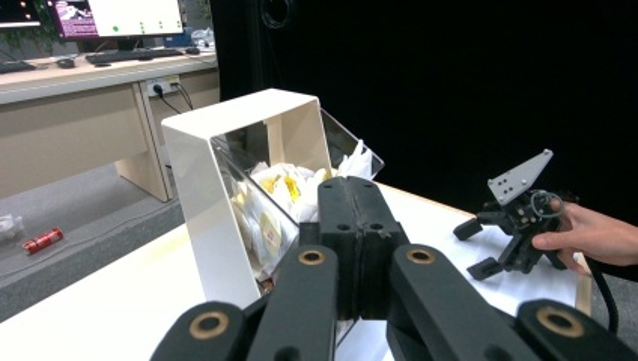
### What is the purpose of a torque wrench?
A torque wrench is used to tighten a fastener to a specified torque.

### How far apart are the spot at 56,139 and the desk @ 68,113 in real space, point to point (centimetres)?
11.7 centimeters

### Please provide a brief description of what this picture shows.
A dark gripper extends towards a white container with transparent panels that holds packaged items, while a hand at the right holds a black device with a metal plate on a white tabletop.

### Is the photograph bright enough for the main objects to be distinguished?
Yes, the scene is lit well enough for the main objects to be seen clearly.

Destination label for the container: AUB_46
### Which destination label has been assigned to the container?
AUB_46

### What is the distance between the camera and the desk @ 68,113 (centimetres)?
133.8 centimeters

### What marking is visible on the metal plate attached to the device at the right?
The metal plate is marked by several small round holes.

